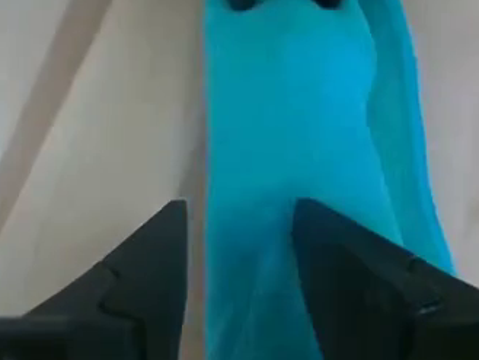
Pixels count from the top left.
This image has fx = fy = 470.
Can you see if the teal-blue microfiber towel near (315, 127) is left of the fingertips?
No
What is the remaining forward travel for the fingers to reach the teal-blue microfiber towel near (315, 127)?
Approximately 1.1 inches
